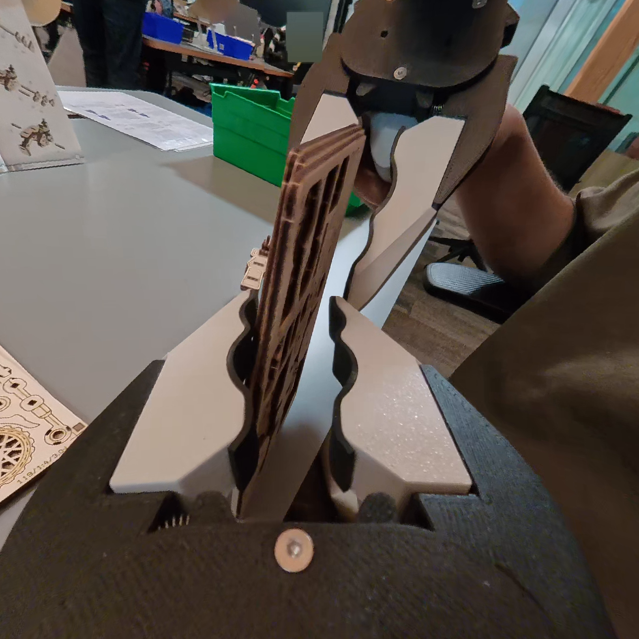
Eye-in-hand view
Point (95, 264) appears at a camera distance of 10.5in.
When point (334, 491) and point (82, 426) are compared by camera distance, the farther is point (334, 491).
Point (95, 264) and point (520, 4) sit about 287.6in from each other.
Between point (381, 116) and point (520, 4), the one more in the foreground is point (381, 116).
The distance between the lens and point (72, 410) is 6.8in.
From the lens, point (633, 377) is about 7.6in away.
